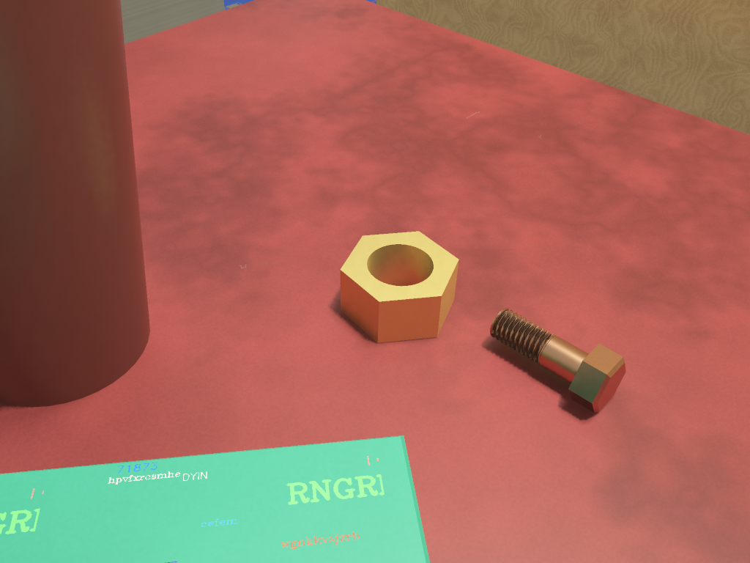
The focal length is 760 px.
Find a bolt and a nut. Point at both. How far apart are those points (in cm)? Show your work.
Bolt: at (564, 359), depth ≈ 21.2 cm
Nut: at (398, 303), depth ≈ 22.2 cm
Difference across the image ≈ 4.8 cm
Depth difference = 22.2 - 21.2 = 1.0 cm
Total distance = sqrt(difference across the image^2 + depth difference^2) = sqrt(4.8^2 + 1.0^2) = 4.9 cm
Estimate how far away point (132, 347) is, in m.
0.218
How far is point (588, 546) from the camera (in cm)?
18.1
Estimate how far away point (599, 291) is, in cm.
25.2
